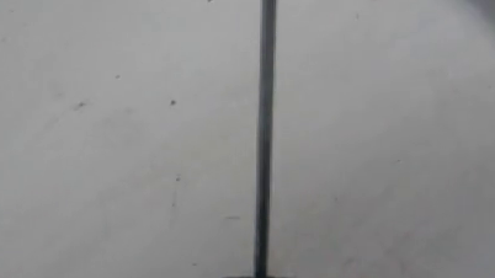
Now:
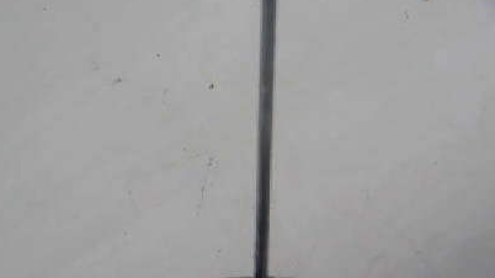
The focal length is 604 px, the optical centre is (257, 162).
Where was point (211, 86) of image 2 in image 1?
[172, 103]
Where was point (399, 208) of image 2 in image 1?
[367, 208]
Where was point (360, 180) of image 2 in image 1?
[327, 183]
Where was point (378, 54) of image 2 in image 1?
[335, 57]
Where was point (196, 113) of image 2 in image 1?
[160, 131]
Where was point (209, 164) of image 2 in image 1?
[178, 180]
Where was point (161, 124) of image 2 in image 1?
[127, 145]
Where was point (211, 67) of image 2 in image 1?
[171, 83]
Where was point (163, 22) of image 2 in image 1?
[120, 43]
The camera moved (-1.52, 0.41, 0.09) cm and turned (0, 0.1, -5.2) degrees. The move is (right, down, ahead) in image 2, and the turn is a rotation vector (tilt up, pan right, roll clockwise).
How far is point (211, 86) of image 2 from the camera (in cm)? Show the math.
In image 1: (172, 103)
Lens distortion: small
With the camera's turn undone = (172, 103) rotated by (0, -0.1, 5.2) degrees = (177, 95)
Parallax in x = 177 − 211 = -34 px
Pixels from centre = 177 − 257 = -80 px
Depth = (focal length × move right − pixels from centre × move ahead) / parallax = (604 × (-1.52) − (-80) × 0.09) / (-34) = (-918.08 − (-7.2)) / (-34) = -910.88 / (-34) = 26.8 cm
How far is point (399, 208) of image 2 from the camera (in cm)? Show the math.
In image 1: (367, 208)
Lens distortion: small
With the camera's turn undone = (367, 208) rotated by (0, -0.1, 5.2) degrees = (361, 218)
Parallax in x = 361 − 399 = -38 px
Pixels from centre = 361 − 257 = 104 px
Depth = (focal length × move right − pixels from centre × move ahead) / parallax = (604 × (-1.52) − 104 × 0.09) / (-38) = (-918.08 − 9.36) / (-38) = -927.44 / (-38) = 24.4 cm
